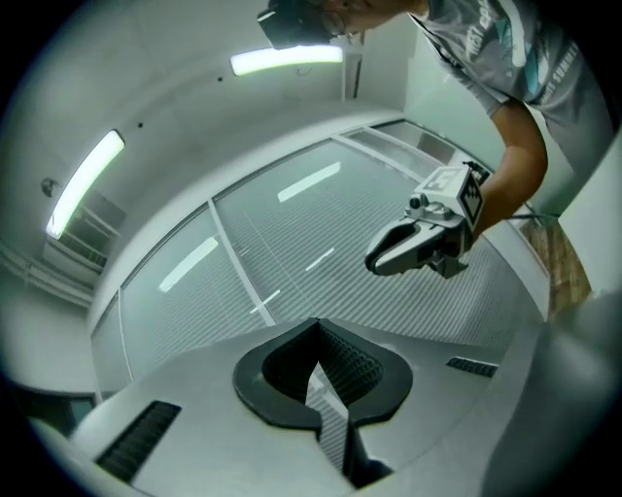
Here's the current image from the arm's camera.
1. Work out how far the slats near (292, 243) is from the camera's viewpoint. (in centimetres)
76.6
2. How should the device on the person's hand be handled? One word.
Carefully
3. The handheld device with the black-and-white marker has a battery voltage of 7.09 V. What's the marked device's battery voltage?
Its battery voltage is 7.09 V.
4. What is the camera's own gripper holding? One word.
Nothing
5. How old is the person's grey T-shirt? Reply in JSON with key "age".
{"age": "can't tell from the photo"}
